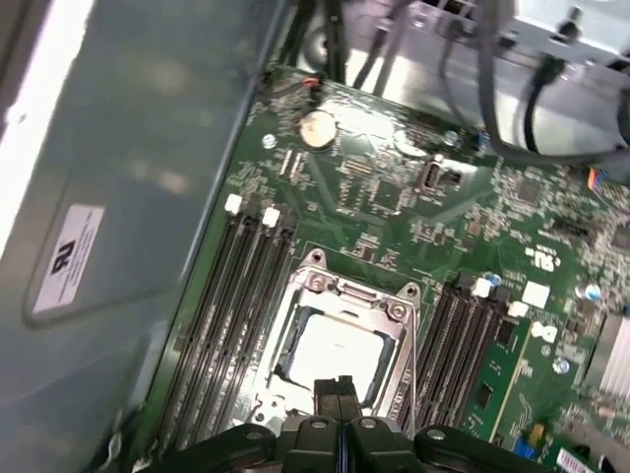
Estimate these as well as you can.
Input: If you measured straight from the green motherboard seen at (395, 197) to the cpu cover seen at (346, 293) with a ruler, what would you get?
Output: 0.059 m.
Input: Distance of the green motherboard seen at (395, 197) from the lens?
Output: 0.217 m.
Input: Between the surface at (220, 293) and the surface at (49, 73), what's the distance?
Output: 0.158 m.
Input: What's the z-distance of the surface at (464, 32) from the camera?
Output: 0.230 m.
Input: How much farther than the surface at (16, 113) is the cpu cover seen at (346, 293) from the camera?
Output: 0.143 m.
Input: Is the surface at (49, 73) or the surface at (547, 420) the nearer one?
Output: The surface at (49, 73).
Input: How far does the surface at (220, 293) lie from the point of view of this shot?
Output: 0.215 m.
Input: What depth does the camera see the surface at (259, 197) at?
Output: 0.217 m.
